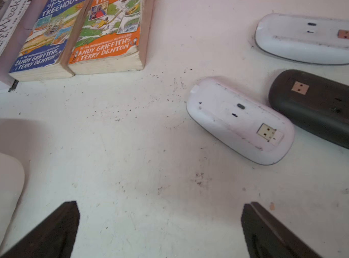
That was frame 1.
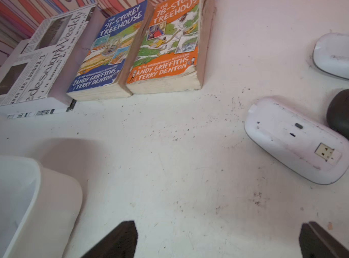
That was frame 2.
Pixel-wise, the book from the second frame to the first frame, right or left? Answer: Left.
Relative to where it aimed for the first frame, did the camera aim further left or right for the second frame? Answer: Left.
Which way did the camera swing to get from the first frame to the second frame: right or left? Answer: Left.
